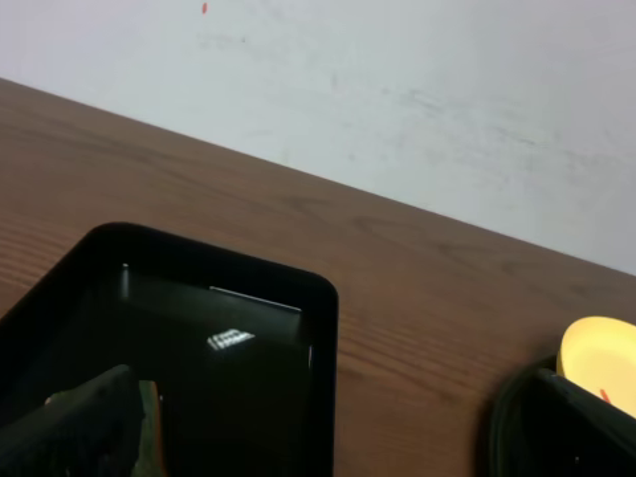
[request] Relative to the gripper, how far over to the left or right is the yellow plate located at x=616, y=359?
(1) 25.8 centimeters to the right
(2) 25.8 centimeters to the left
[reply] (1)
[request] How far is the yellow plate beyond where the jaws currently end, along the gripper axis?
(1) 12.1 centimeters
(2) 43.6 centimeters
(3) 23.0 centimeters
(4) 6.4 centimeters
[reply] (3)
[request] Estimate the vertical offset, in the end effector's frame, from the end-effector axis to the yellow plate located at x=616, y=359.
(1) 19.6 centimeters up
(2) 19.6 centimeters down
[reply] (2)
